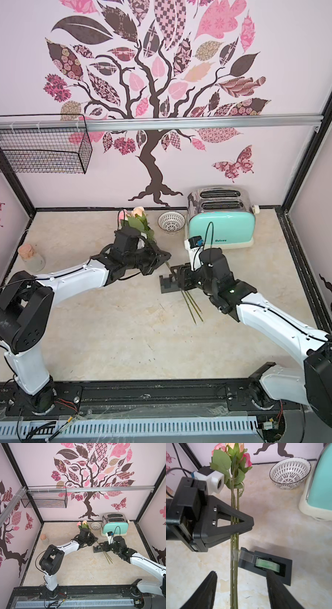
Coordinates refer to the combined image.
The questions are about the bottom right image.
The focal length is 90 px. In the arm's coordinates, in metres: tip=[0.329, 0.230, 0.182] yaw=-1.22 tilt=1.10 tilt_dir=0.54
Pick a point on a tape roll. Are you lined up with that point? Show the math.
Tape roll: at (267, 565)
Going straight down, the gripper lands at: (265, 584)
Error right in the image ~ 0.018 m
Error up in the image ~ 0.028 m
Image right, in the arm's axes = (cos(yaw), sin(yaw)) = (cos(-1.22), sin(-1.22)) = (0.344, -0.939)
Image up, in the arm's axes = (-sin(yaw), cos(yaw)) = (0.939, 0.344)
Move = error right * image right + error up * image up = 0.018 * (0.344, -0.939) + 0.028 * (0.939, 0.344) = (0.032, -0.007) m
Target = tip + move = (0.329, 0.230) + (0.032, -0.007) = (0.361, 0.223) m
Length of the move = sqrt(0.032**2 + (-0.007)**2) = 0.033 m
Lined up (within 0.02 m)? 0.033 >= 0.02, so no
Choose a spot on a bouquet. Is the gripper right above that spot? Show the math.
Bouquet: at (239, 477)
Going straight down, the gripper lands at: (265, 584)
Error right in the image ~ -0.010 m
Error up in the image ~ 0.184 m
Image right, in the arm's axes = (cos(yaw), sin(yaw)) = (cos(-1.22), sin(-1.22)) = (0.344, -0.939)
Image up, in the arm's axes = (-sin(yaw), cos(yaw)) = (0.939, 0.344)
Move = error right * image right + error up * image up = -0.010 * (0.344, -0.939) + 0.184 * (0.939, 0.344) = (0.169, 0.073) m
Target = tip + move = (0.329, 0.230) + (0.169, 0.073) = (0.498, 0.303) m
Length of the move = sqrt(0.169**2 + 0.073**2) = 0.184 m
Lined up (within 0.02 m)? 0.184 >= 0.02, so no
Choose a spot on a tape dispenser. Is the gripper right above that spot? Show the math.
Tape dispenser: at (286, 567)
Going straight down, the gripper lands at: (265, 584)
Error right in the image ~ 0.050 m
Error up in the image ~ 0.023 m
Image right, in the arm's axes = (cos(yaw), sin(yaw)) = (cos(-1.22), sin(-1.22)) = (0.344, -0.939)
Image up, in the arm's axes = (-sin(yaw), cos(yaw)) = (0.939, 0.344)
Move = error right * image right + error up * image up = 0.050 * (0.344, -0.939) + 0.023 * (0.939, 0.344) = (0.039, -0.039) m
Target = tip + move = (0.329, 0.230) + (0.039, -0.039) = (0.368, 0.191) m
Length of the move = sqrt(0.039**2 + (-0.039)**2) = 0.055 m
Lined up (within 0.02 m)? 0.055 >= 0.02, so no
